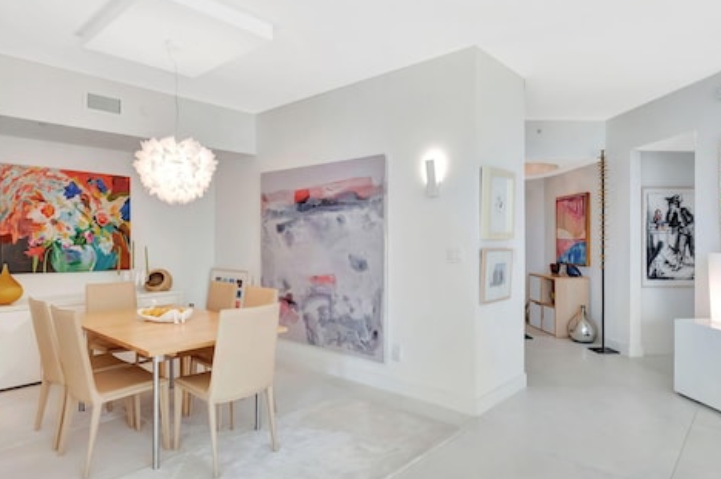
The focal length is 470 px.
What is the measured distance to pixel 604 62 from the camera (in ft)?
12.5

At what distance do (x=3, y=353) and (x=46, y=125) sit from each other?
1.93m

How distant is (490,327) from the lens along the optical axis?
3624 mm

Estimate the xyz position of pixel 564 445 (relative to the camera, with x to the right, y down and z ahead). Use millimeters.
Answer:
(1250, 1276, 2924)

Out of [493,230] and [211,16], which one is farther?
[493,230]

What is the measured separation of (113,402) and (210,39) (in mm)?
2749

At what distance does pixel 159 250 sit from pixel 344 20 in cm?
341

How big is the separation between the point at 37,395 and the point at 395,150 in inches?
141

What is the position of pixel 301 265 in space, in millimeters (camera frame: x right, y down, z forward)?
(-592, 263, 4591)

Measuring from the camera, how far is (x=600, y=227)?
18.5 feet

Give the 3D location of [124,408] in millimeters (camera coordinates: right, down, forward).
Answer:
(-1777, 1272, 3382)

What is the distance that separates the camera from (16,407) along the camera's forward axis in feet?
11.1

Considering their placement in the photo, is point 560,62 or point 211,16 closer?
point 211,16

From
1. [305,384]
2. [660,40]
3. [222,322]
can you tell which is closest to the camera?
[222,322]

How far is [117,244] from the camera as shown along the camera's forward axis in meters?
4.81

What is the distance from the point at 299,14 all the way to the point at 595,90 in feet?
9.73

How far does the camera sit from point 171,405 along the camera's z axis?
3.45m

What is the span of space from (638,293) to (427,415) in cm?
314

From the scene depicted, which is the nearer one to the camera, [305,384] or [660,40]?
[660,40]

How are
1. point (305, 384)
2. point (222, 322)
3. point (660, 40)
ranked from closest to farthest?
point (222, 322), point (660, 40), point (305, 384)

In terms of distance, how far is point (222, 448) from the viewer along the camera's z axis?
109 inches

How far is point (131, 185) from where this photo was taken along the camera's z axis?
16.2ft

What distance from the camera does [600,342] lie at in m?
5.69
